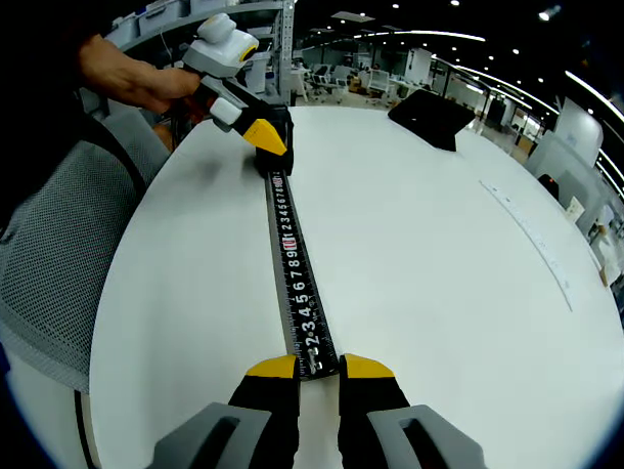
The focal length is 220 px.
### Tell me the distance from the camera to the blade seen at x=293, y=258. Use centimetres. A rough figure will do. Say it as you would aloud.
Seventeen centimetres.

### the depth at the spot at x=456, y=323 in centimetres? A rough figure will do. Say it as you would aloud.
Fourteen centimetres.

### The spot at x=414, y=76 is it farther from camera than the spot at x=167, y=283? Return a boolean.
True

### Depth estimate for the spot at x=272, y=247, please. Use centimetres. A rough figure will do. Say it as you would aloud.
Eighteen centimetres.

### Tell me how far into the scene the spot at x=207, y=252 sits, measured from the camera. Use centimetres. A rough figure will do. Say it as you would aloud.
Eighteen centimetres.

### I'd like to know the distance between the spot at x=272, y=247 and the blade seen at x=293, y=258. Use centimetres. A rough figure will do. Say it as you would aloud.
Three centimetres.

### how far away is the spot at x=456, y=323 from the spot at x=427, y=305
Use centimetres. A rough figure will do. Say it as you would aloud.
Three centimetres.

